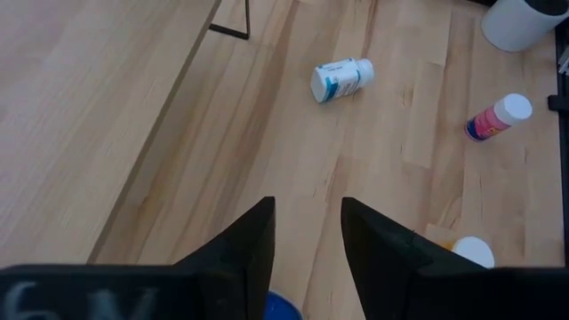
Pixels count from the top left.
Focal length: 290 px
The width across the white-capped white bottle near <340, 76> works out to 5 centimeters.
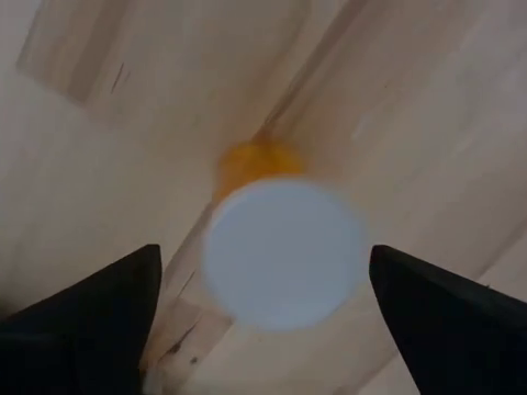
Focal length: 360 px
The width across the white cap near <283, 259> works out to 4 centimeters.
